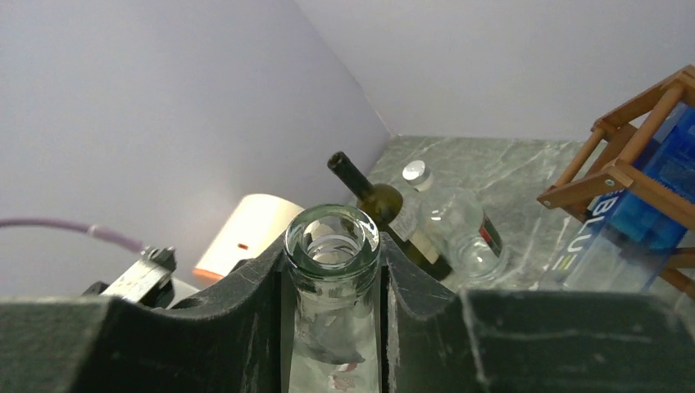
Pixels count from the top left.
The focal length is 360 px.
Q1. Would a sideways shift to the camera's right take the gripper toward or away from the wine bottle @ [379, 198]?
A1. toward

Q2. If the gripper swept sideways toward the wine bottle @ [379, 198], which of its sides, right or left, would the gripper reach first, as seen from the camera?
A2. left

